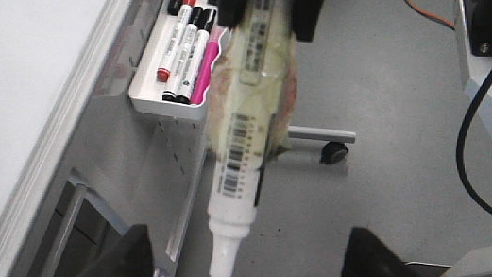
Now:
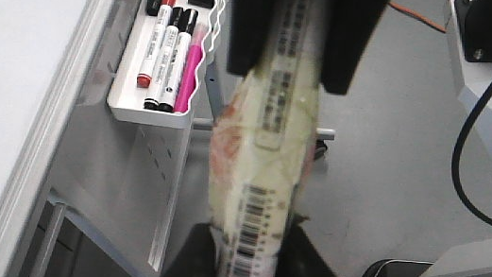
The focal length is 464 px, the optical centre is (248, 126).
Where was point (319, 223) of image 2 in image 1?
[338, 224]
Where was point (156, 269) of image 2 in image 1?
[173, 260]
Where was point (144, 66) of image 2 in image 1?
[163, 61]
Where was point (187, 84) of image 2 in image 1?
[203, 78]
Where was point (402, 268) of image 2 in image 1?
[421, 270]
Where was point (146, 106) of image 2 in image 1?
[165, 98]
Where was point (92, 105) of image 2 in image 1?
[113, 96]
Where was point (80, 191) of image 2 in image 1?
[101, 176]
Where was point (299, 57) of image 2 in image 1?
moved
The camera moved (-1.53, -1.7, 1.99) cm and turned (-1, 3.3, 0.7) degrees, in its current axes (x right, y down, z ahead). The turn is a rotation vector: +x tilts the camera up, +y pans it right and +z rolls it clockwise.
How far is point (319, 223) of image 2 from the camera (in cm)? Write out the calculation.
Same point in image 1: (338, 224)
Lens distortion: small
With the camera's turn undone = (338, 224) rotated by (1, -3.3, -0.7) degrees = (311, 214)
Disparity in y = 214 - 223 = -9 px, too small to triangulate
Depth by eye ≈ 111.2 cm
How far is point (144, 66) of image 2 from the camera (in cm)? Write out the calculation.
Same point in image 1: (163, 61)
Lens distortion: small
With the camera's turn undone = (163, 61) rotated by (1, -3.3, -0.7) degrees = (134, 53)
Disparity in y = 53 - 66 = -13 px
Pixels from centre = 53 - 126 = -73 px
Depth = (focal length · move down - pixels from centre · move ahead) / disparity = (464 · (-1.7) - (-73) · 1.99) / (-13) = (-788.8 - (-145.27)) / (-13) = -643.53 / (-13) = 49.5 cm
